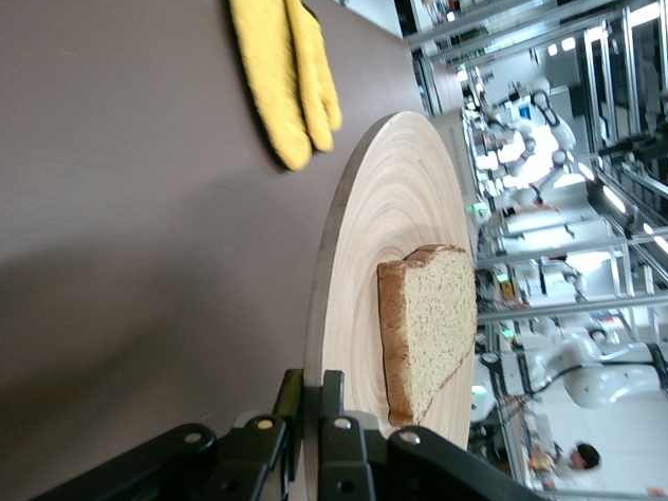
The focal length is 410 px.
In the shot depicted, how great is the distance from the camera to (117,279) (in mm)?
265

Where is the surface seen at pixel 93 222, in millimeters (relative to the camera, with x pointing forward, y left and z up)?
(257, 151, 18)

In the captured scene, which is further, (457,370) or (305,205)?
(305,205)

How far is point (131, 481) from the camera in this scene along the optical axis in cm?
9.3

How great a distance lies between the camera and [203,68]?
0.387 meters

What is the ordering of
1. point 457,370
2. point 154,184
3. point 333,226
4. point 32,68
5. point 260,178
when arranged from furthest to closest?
point 260,178, point 457,370, point 154,184, point 32,68, point 333,226

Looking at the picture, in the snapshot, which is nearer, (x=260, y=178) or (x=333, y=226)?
(x=333, y=226)

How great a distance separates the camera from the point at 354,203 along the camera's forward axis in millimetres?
222

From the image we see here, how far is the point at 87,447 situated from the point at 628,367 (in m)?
1.133

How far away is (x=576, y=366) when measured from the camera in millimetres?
1012

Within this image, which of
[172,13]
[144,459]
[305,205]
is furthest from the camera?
[305,205]

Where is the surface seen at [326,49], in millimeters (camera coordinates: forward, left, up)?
(708, 14, 348)

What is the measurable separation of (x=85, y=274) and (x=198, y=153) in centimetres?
15.3

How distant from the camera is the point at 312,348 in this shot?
0.490 feet

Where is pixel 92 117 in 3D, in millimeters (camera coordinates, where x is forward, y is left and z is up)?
(270, 159, 87)

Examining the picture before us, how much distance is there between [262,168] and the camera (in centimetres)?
45.1

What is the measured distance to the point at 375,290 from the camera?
10.13 inches

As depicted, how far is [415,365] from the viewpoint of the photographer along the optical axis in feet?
0.877

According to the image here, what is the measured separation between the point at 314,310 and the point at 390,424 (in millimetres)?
155

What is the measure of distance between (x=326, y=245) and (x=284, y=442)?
74 mm

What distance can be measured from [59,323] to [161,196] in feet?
0.394

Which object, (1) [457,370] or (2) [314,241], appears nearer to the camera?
(1) [457,370]

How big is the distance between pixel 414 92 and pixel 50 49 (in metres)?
1.403
